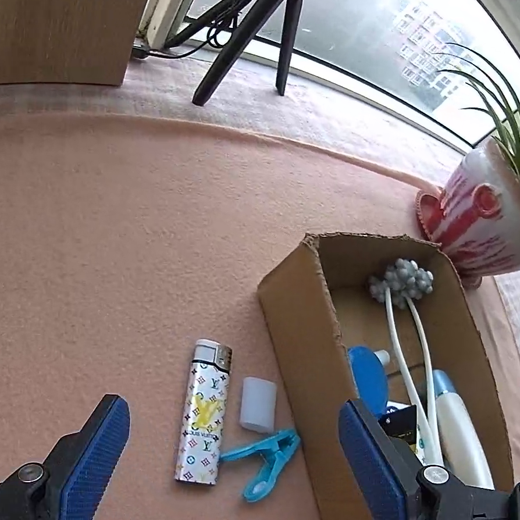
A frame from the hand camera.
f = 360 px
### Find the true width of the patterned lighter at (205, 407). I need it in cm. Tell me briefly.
The patterned lighter at (205, 407) is roughly 2.2 cm across.

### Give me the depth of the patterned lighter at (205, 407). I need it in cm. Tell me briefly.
The depth of the patterned lighter at (205, 407) is 18.7 cm.

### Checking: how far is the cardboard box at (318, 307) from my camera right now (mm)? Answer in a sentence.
Along the camera's viewing axis, the cardboard box at (318, 307) is 184 mm out.

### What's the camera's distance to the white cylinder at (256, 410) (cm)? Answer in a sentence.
Along the camera's viewing axis, the white cylinder at (256, 410) is 20.0 cm out.

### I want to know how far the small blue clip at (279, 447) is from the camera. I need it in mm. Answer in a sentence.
From the viewpoint of this photo, the small blue clip at (279, 447) is 200 mm away.

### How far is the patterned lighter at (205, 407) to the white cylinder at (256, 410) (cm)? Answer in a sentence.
Measured point to point, the patterned lighter at (205, 407) and the white cylinder at (256, 410) are 3.2 cm apart.

